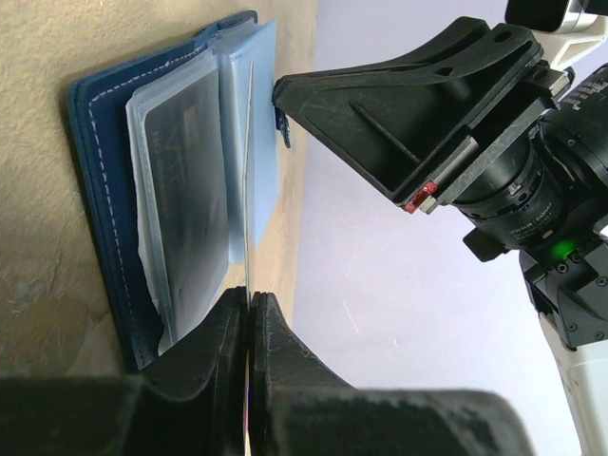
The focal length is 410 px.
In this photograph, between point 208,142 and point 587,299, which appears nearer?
point 208,142

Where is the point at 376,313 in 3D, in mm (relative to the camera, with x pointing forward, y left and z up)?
(660, -113, -135)

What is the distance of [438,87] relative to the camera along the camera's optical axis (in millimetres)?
209

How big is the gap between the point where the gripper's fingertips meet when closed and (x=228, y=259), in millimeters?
40

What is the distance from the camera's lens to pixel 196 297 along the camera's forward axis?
148 mm

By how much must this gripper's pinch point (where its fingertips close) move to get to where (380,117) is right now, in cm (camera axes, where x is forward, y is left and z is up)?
(6.4, -5.7, 8.1)

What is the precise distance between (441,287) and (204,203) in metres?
0.558

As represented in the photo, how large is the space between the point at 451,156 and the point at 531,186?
0.077m

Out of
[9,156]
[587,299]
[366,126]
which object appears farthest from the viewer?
[587,299]

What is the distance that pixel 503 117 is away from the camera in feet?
0.719

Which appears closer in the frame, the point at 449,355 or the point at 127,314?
the point at 127,314

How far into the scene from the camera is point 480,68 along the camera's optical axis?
0.200m

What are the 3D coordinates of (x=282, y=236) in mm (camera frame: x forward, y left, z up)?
(421, 23, -8)

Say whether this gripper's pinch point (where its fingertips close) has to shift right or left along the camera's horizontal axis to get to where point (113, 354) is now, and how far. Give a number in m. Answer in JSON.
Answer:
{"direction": "left", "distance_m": 0.035}

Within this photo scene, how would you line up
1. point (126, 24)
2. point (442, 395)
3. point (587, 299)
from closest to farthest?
point (442, 395), point (126, 24), point (587, 299)

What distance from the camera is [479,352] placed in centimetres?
65.7

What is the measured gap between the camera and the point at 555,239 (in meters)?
0.278

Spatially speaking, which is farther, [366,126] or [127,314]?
[366,126]

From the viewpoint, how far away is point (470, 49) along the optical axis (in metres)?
0.210

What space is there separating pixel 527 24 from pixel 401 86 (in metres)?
0.095

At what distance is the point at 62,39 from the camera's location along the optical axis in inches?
3.06

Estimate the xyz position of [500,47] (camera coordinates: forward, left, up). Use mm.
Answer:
(203, -93, 87)

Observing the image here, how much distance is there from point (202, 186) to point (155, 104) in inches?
1.66

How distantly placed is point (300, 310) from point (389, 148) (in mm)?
487

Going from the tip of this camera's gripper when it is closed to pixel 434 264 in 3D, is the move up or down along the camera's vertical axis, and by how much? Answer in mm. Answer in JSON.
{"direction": "down", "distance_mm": 30}

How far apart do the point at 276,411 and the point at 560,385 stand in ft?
2.526

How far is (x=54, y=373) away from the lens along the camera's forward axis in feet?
0.283
